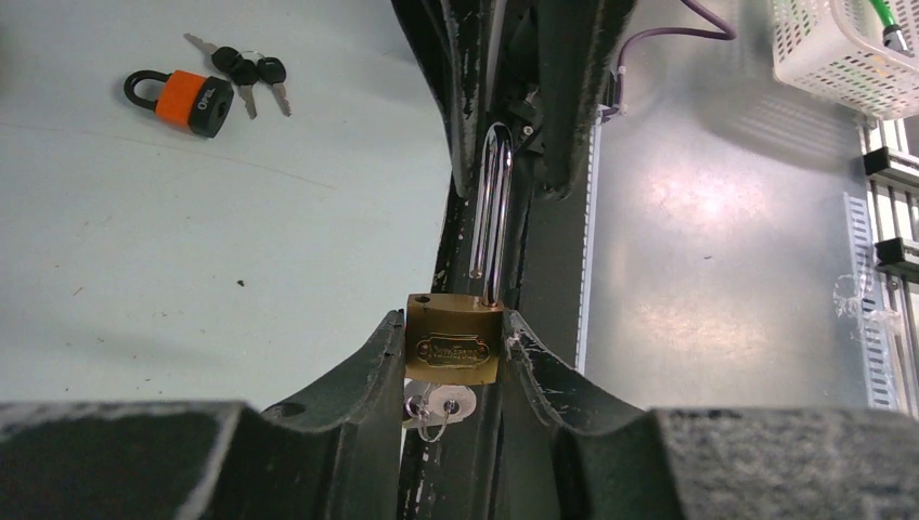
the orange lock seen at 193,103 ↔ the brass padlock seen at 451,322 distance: 32cm.
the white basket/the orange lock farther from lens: The white basket.
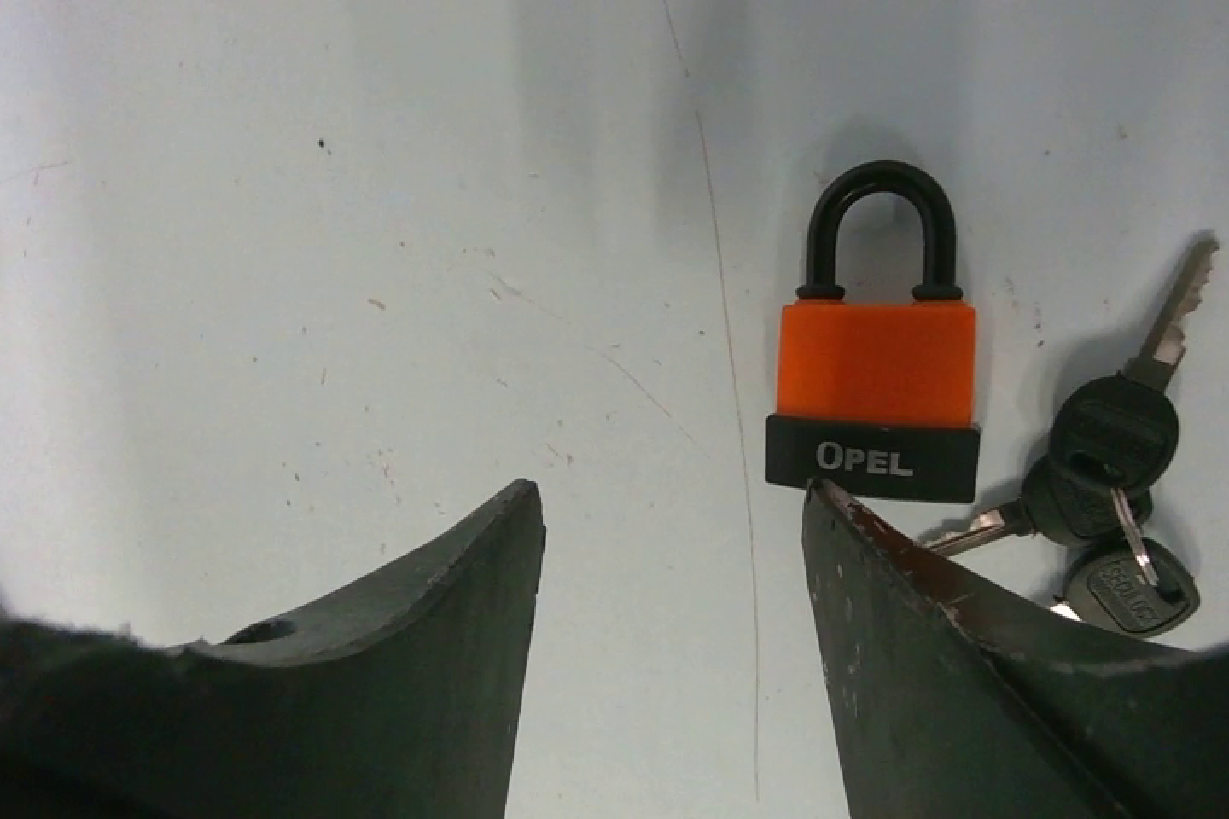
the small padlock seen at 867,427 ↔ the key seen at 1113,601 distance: 6cm.
